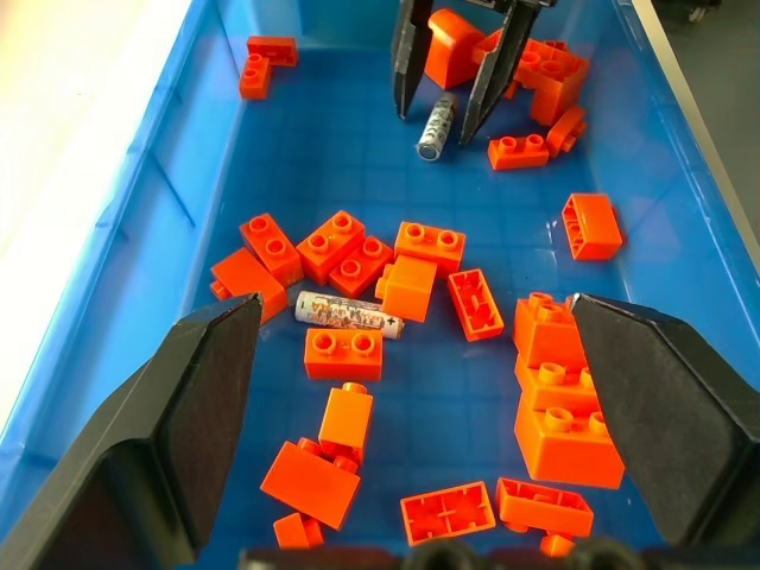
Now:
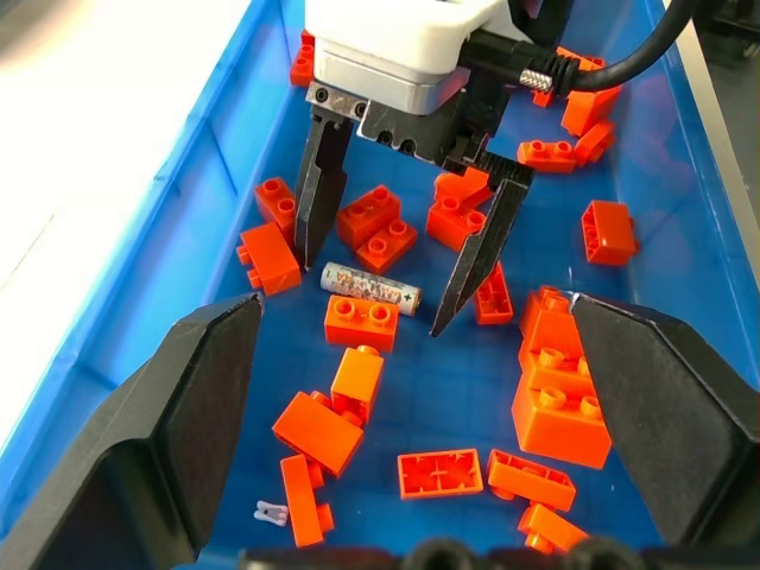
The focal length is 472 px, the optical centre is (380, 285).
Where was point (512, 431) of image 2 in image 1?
[518, 456]
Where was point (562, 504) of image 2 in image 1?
[579, 530]
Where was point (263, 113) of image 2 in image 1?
[213, 134]
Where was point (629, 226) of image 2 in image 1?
[613, 216]
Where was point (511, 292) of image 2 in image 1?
[497, 301]
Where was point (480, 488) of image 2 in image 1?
[492, 525]
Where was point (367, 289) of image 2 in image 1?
[346, 316]
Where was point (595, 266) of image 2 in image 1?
[582, 263]
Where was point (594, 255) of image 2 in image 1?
[580, 252]
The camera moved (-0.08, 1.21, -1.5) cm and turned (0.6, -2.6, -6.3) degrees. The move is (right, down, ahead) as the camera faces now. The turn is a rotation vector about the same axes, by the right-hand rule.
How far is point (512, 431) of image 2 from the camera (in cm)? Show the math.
In image 1: (518, 456)
Lens distortion: small
Without the rotation = (518, 456) rotated by (-0.6, 2.6, 6.3) degrees = (522, 480)
Disparity in y = 480 - 431 = 49 px
Pixels from centre = 480 - 285 = 195 px
Depth = (focal length * move down - pixels from centre * move ahead) / disparity = (472 * 1.21 - 195 * (-1.5)) / 49 = (571.12 - (-292.5)) / 49 = 863.62 / 49 = 17.6 cm
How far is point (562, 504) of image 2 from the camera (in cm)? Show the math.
In image 1: (579, 530)
Lens distortion: small
Without the rotation = (579, 530) rotated by (-0.6, 2.6, 6.3) degrees = (577, 563)
Disparity in y = 563 - 504 = 59 px
Pixels from centre = 563 - 285 = 278 px
Depth = (focal length * move down - pixels from centre * move ahead) / disparity = (472 * 1.21 - 278 * (-1.5)) / 59 = (571.12 - (-417)) / 59 = 988.12 / 59 = 16.7 cm
